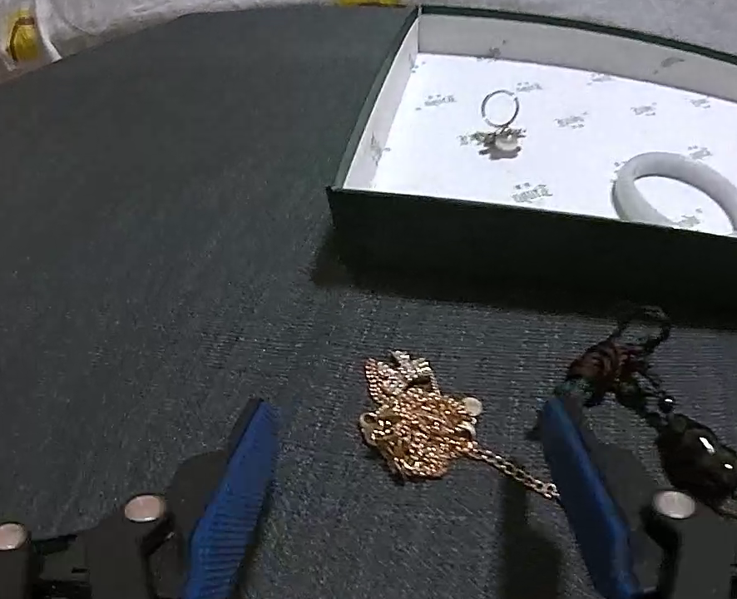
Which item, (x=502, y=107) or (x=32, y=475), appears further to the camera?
(x=502, y=107)

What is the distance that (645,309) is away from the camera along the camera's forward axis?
0.163 m

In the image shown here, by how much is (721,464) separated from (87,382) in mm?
199

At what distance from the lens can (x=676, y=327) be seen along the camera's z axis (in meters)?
0.156

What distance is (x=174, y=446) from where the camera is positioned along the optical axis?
14.0 centimetres

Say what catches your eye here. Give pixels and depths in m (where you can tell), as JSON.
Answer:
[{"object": "green box", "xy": [636, 235], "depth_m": 0.141}, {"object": "ring", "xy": [497, 119]}, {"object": "white bangle", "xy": [683, 192]}, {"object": "dark beaded charm", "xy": [645, 393], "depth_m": 0.136}, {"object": "gold chain brooch", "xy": [417, 430]}]

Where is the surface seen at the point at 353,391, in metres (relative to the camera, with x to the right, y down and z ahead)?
(-0.005, 0.027, 0.151)

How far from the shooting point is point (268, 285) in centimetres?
18.2

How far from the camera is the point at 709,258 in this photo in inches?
5.54

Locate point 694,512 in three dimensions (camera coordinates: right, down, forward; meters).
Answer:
(0.053, 0.036, 0.066)

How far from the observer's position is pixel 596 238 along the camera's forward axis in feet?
0.480

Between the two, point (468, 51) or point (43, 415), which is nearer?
point (43, 415)

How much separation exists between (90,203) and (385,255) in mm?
159

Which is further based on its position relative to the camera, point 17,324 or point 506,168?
point 506,168

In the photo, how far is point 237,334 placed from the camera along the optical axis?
168 millimetres

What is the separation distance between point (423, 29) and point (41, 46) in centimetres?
61.9

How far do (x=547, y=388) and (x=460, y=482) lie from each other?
1.62 inches

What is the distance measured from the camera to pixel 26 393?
15.3 cm
